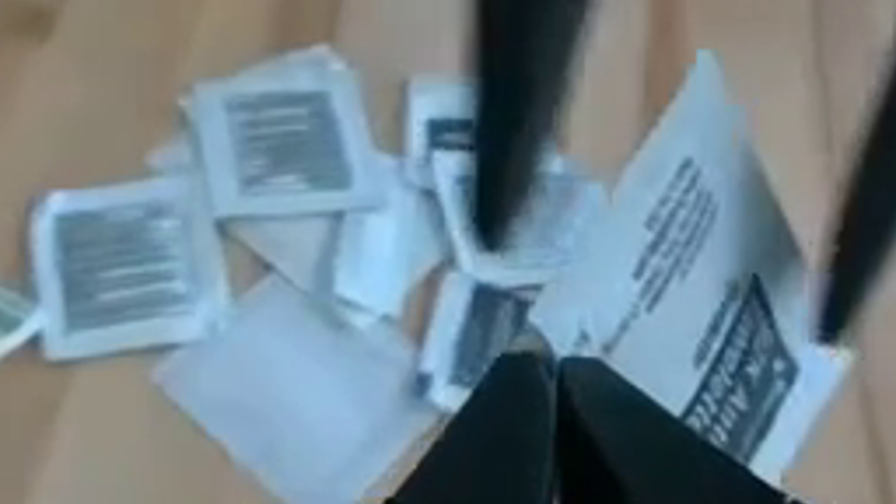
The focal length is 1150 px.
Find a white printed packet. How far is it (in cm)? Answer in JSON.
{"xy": [127, 250], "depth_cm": 32.8}
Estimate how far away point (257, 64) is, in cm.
38.2
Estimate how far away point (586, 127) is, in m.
0.399
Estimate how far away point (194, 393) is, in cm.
30.8
